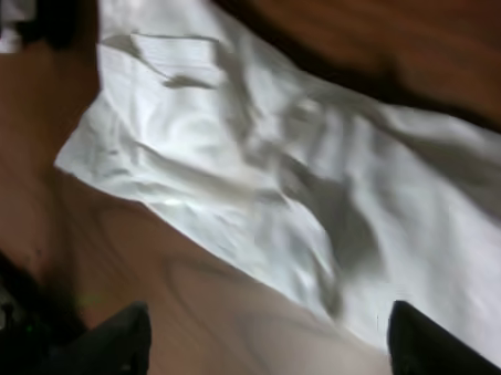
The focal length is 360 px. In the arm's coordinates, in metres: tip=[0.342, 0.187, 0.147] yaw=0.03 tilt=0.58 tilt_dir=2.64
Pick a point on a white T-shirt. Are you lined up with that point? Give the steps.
White T-shirt: pixel (384, 210)
Going straight down, the gripper lands at: (381, 230)
Gap right in the image ≈ 0.001 m
Gap up in the image ≈ 0.012 m
Image right, in the arm's axes = (cos(yaw), sin(yaw)) = (cos(0.03), sin(0.03)) = (1.000, 0.030)
Image up, in the arm's axes = (-sin(yaw), cos(yaw)) = (-0.030, 1.000)
Move = gap right × image right + gap up × image up = 0.001 × (1.000, 0.030) + 0.012 × (-0.030, 1.000) = (0.001, 0.012) m
Target = tip + move = (0.342, 0.187) + (0.001, 0.012) = (0.343, 0.199) m
Length of the move = √(0.001² + 0.012²) = 0.012 m
Lined up (within 0.02 m)? 0.012 < 0.02, so yes
